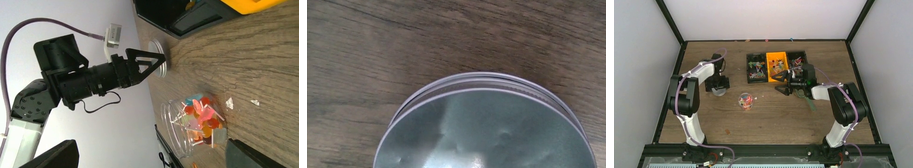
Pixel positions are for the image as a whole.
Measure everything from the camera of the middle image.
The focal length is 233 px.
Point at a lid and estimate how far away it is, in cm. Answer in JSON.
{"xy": [487, 142], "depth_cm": 7.6}
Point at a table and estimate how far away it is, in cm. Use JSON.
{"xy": [468, 17], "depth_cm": 8.8}
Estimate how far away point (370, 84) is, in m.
0.100
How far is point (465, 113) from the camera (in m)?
0.073
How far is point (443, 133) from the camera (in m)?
0.075
